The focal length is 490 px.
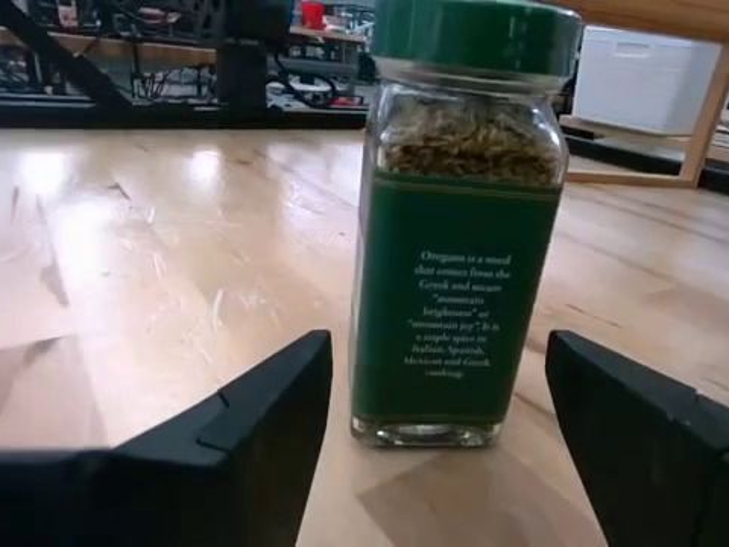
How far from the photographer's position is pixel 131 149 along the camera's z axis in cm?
41.9

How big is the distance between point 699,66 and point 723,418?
1321 mm

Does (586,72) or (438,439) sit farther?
(586,72)

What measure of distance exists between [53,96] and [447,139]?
1.702ft

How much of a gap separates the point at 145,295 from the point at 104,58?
74.06 inches

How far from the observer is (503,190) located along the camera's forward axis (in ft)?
0.331

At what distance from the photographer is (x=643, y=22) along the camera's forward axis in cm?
40.1

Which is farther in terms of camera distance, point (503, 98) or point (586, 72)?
point (586, 72)

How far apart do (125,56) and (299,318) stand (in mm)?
1918

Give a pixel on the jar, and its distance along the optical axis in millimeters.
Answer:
(456, 228), 104 millimeters

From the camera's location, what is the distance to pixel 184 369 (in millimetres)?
154

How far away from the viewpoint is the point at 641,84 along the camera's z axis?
3.715ft

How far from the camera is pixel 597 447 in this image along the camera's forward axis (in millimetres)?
82

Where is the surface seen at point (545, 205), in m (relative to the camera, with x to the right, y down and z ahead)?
(0.039, -0.014, 0.103)

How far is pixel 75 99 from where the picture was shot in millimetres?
487

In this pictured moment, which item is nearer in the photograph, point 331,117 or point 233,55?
point 233,55

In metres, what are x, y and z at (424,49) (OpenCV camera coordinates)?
(0.012, -0.043, 0.094)

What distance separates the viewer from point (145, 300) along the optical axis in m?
0.192
